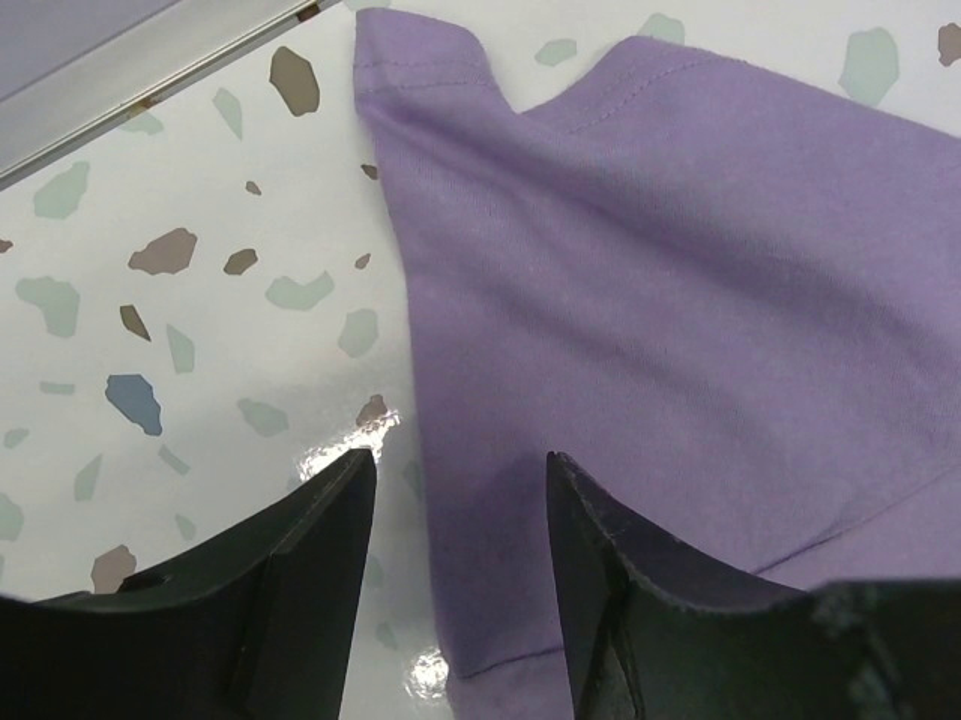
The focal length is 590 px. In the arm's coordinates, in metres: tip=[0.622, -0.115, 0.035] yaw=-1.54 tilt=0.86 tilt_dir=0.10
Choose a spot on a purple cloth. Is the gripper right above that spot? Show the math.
Purple cloth: pixel (685, 269)
Going straight down, the gripper lands at: (465, 452)
Gap right in the picture ≈ 0.061 m
Gap up in the picture ≈ 0.050 m
Picture right, in the arm's axes = (cos(yaw), sin(yaw)) = (cos(-1.54), sin(-1.54)) = (0.031, -1.000)
Picture up, in the arm's axes = (-sin(yaw), cos(yaw)) = (1.000, 0.031)
Move = gap right × picture right + gap up × picture up = 0.061 × (0.031, -1.000) + 0.050 × (1.000, 0.031) = (0.052, -0.059) m
Target = tip + move = (0.622, -0.115) + (0.052, -0.059) = (0.674, -0.174) m
Distance to move = √(0.052² + (-0.059)²) = 0.079 m
Lined up (within 0.02 m)? 0.079 ≥ 0.02, so no
